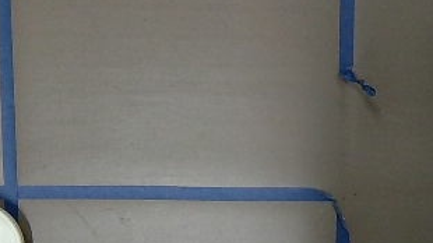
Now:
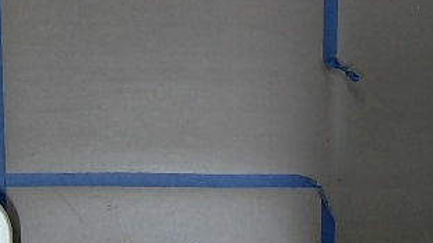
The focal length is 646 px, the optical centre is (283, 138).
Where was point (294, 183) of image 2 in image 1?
[308, 197]
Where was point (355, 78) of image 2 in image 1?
[371, 92]
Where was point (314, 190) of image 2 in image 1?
[329, 204]
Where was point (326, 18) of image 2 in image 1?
[342, 30]
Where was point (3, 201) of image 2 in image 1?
[15, 214]
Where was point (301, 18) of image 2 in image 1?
[316, 30]
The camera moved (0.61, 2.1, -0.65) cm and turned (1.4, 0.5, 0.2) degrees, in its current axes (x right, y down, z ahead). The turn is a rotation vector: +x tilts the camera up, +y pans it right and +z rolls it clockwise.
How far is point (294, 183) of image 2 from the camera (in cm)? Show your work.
In image 1: (308, 197)
Lens distortion: small
Without the rotation = (308, 197) rotated by (-1.4, -0.5, -0.2) degrees = (303, 213)
Disparity in y = 213 - 183 = 30 px
Pixels from centre = 213 - 138 = 75 px
Depth = (focal length × move down - pixels from centre × move ahead) / disparity = (646 × 2.1 - 75 × (-0.65)) / 30 = (1356.6 - (-48.75)) / 30 = 1405.35 / 30 = 46.8 cm
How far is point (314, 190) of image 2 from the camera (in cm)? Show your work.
In image 1: (329, 204)
Lens distortion: small
Without the rotation = (329, 204) rotated by (-1.4, -0.5, -0.2) degrees = (324, 220)
Disparity in y = 220 - 190 = 30 px
Pixels from centre = 220 - 138 = 82 px
Depth = (focal length × move down - pixels from centre × move ahead) / disparity = (646 × 2.1 - 82 × (-0.65)) / 30 = (1356.6 - (-53.3)) / 30 = 1409.9 / 30 = 47.0 cm
